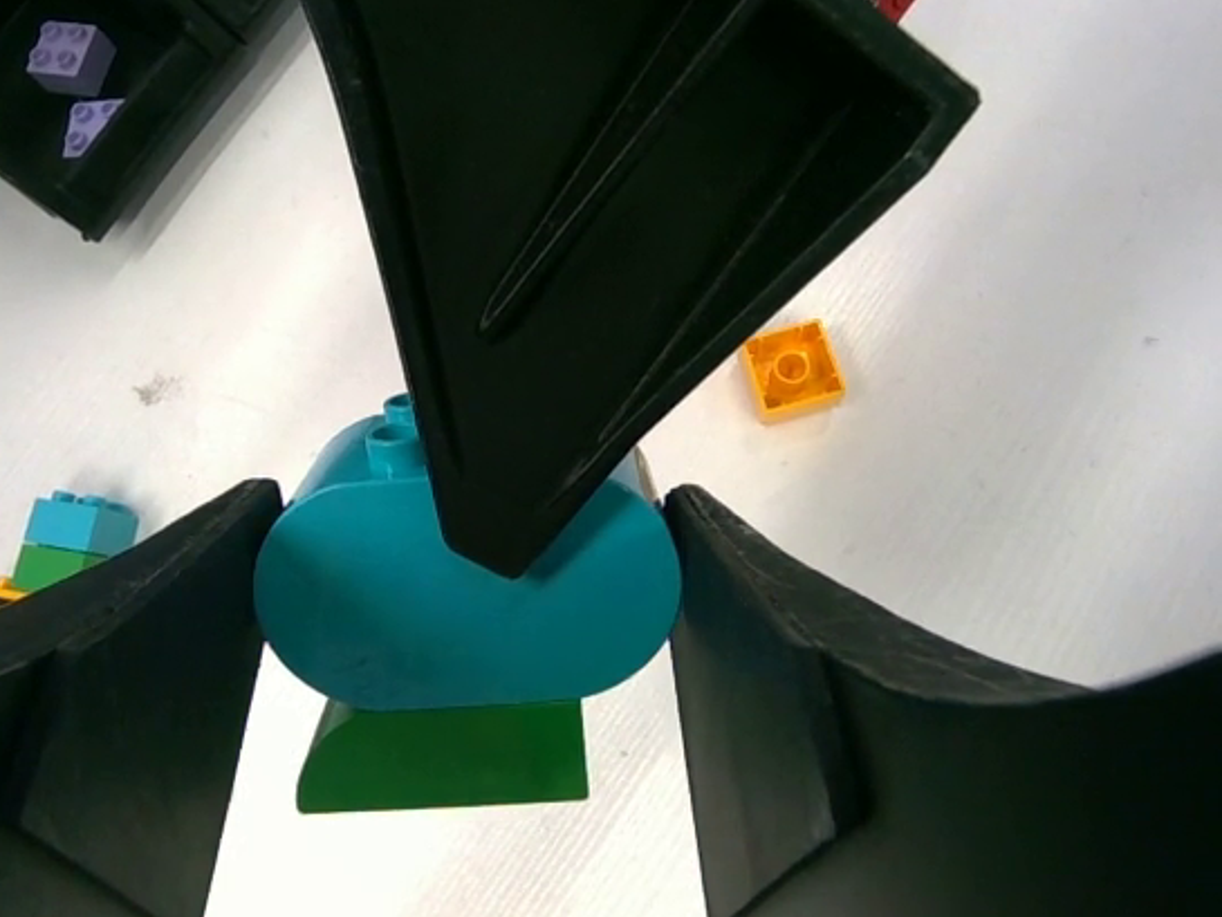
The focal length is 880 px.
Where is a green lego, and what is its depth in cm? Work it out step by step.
Location: (516, 754)
Endpoints: (308, 757), (584, 757)
Span in pixels = 584 - 308 = 276 px
Actual span: about 4.4 cm
Depth = focal length * actual span / span in pixels = 880 * 4.4 / 276 = 14.0 cm
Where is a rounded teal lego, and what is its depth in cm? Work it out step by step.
Location: (382, 619)
Endpoints: (276, 524), (671, 628)
Span in pixels = sqrt((671 - 276)^2 + (628 - 524)^2) = 408 px
Actual span: about 5.8 cm
Depth = focal length * actual span / span in pixels = 880 * 5.8 / 408 = 12.5 cm
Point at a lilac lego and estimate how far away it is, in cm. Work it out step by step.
Location: (72, 54)
Endpoints: (36, 44), (105, 71)
Span in pixels = sqrt((105 - 36)^2 + (71 - 44)^2) = 74 px
Actual span: about 3.7 cm
Depth = focal length * actual span / span in pixels = 880 * 3.7 / 74 = 44.0 cm
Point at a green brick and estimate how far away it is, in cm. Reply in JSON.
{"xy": [34, 559], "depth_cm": 36.3}
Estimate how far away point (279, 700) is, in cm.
35.9
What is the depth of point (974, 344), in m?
0.345
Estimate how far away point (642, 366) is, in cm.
10.4
